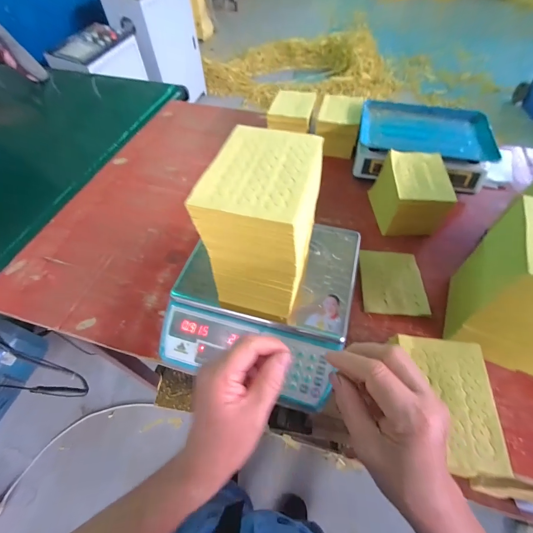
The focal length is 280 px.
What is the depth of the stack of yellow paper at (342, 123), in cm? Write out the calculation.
Endpoints: (343, 95), (331, 157)
Real size ≈ 19.1 cm
Apparent size = √((343 − 331)² + (157 − 95)²) = 63 px
Distance from the camera = focal length × real size ÷ apparent size = 280 × 19.1 ÷ 63 = 84.9 cm
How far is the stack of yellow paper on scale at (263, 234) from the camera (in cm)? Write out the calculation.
Endpoints: (255, 127), (255, 316)
Real size ≈ 27.4 cm
Apparent size = 316 − 127 = 189 px
Distance from the camera = focal length × real size ÷ apparent size = 280 × 27.4 ÷ 189 = 40.6 cm
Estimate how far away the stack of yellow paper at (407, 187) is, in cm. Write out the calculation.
Endpoints: (367, 194), (456, 194)
Real size ≈ 20.8 cm
Apparent size = 456 − 367 = 89 px
Distance from the camera = focal length × real size ÷ apparent size = 280 × 20.8 ÷ 89 = 65.4 cm
